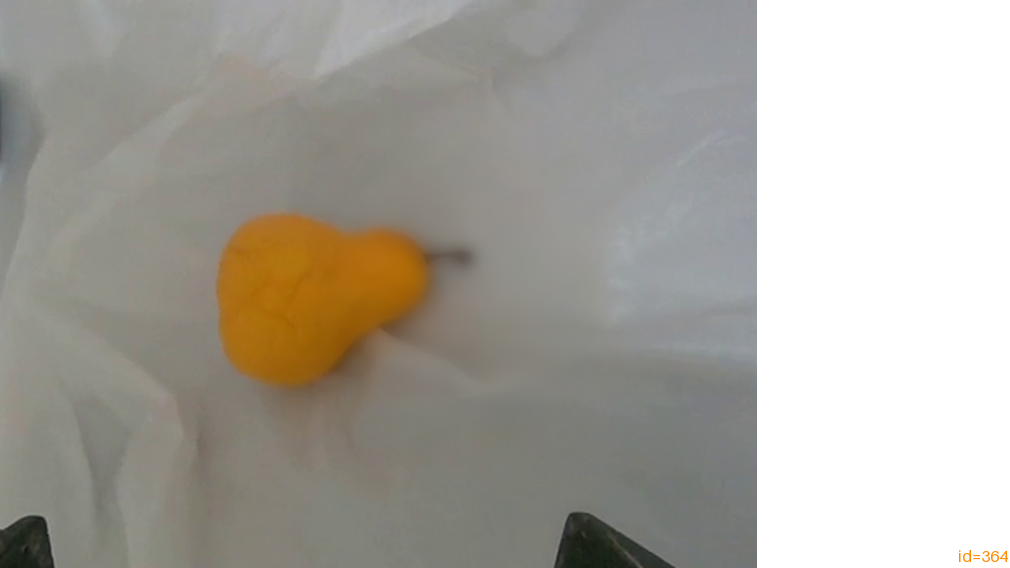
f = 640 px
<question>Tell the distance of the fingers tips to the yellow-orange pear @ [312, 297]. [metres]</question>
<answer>Looks like 0.149 meters.</answer>
